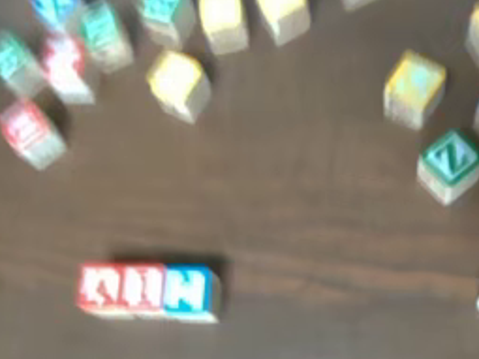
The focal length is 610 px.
Q1. A vertical line starts at the photo's centre and slides sideways. To cross the green-edged block seen at x=455, y=156 before reaching a side edge, which way should it slide, right or left?
A1. Right

Q2. Is the green-edged block seen at x=455, y=156 neither right of the centre nor in the exact middle of the photo?
A2. No

